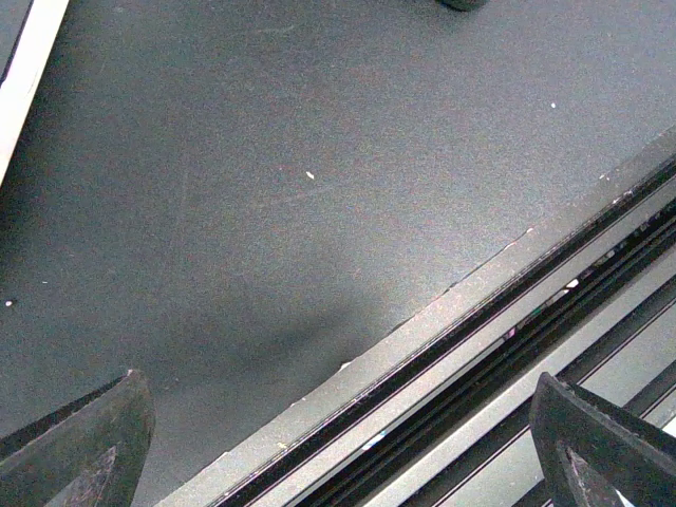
the spot at (561, 193) or the spot at (202, 381) in front - the spot at (202, 381)
viewer distance to the spot at (183, 327) - 14cm
the spot at (267, 301) camera distance - 14cm
the spot at (111, 86) z-depth - 14cm
viewer distance to the spot at (213, 130) - 14cm
point-to-point distance the spot at (145, 163)–the spot at (183, 327) - 6cm
the spot at (145, 163) depth from viewpoint - 14cm
